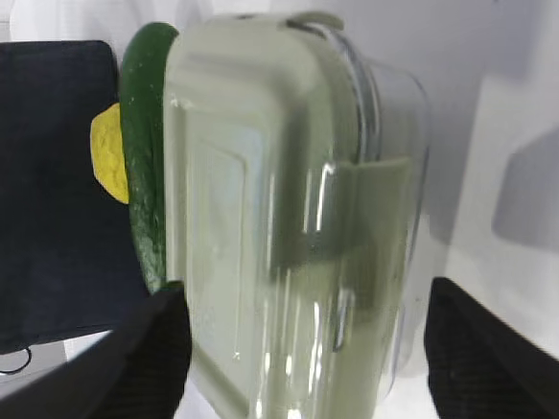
Work out how much the end effector should move sideways and vertically to point at the cucumber at (144, 67). No need to be exact. Write numbers in words.
Answer: three inches to the left, two inches up
If the hand keeps moving straight where it points, how far until the fingertips are level with the cucumber at (144, 67)? No need to be exact. Write numbers in words.
Answer: six inches
